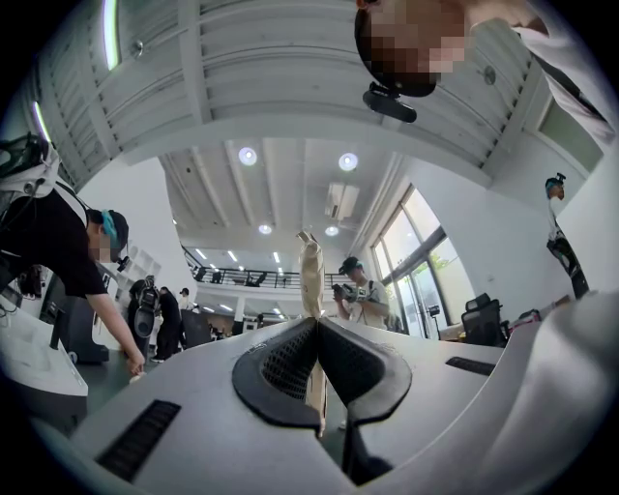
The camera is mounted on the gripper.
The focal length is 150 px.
Who's farther from the camera here, pixel x=288, y=151 or pixel x=439, y=198?
pixel x=288, y=151

Out of pixel x=214, y=131 and pixel x=208, y=272, which is closer in?
pixel x=214, y=131

Estimate depth: pixel x=230, y=206. I need it in cm. Digits only.
600

Looking at this photo, would you say pixel x=408, y=329 is nearer to the camera than pixel x=297, y=205? (yes/no)
Yes

